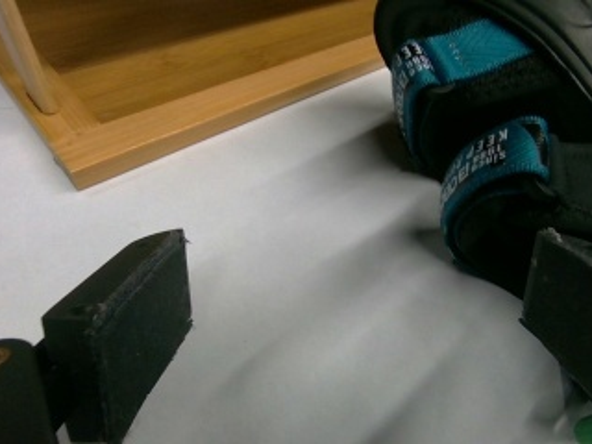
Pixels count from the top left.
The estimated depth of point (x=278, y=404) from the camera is 0.12 m.
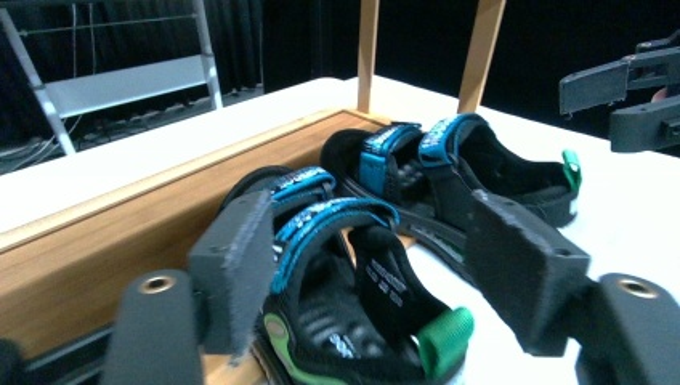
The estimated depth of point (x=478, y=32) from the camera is 0.32 m.
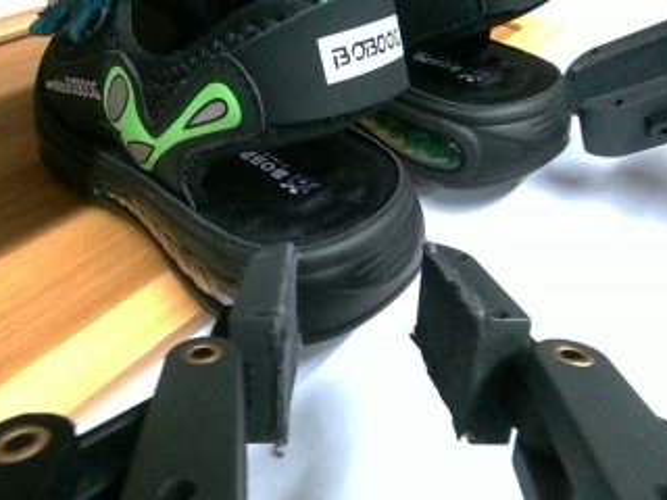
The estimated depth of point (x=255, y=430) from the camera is 0.08 m.
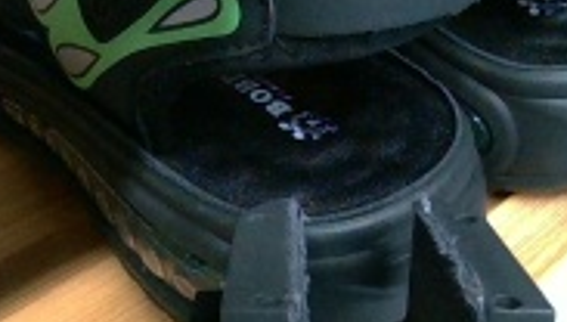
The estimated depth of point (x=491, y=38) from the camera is 0.15 m.
